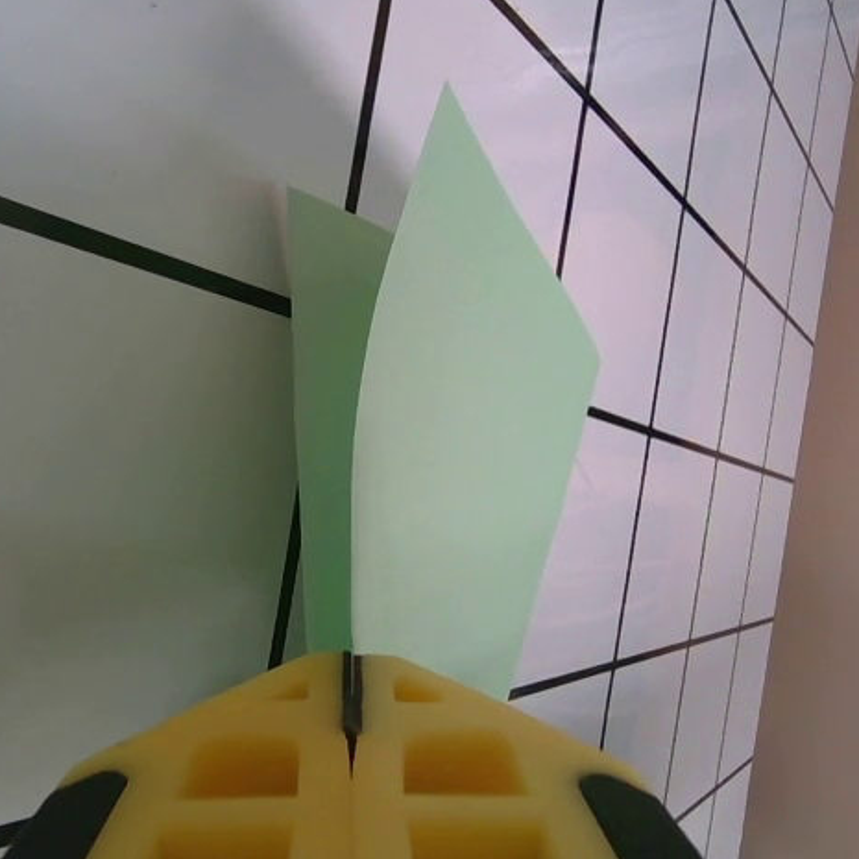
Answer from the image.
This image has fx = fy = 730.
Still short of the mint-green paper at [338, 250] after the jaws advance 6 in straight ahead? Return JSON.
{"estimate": false}
